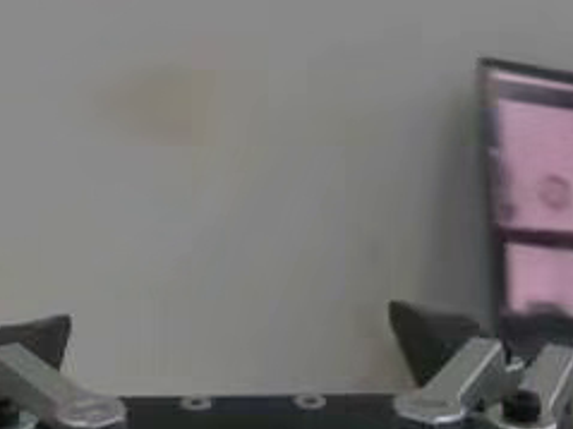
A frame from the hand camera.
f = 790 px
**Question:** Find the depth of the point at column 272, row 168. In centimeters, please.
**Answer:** 71.8 cm.

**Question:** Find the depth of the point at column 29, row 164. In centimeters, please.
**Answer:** 65.0 cm.

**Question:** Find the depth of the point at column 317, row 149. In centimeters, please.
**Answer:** 73.1 cm.

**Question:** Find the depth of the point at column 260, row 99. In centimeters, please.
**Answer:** 71.0 cm.

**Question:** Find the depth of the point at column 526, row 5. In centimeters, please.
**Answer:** 78.7 cm.

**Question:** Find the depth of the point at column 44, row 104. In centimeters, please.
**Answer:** 65.0 cm.

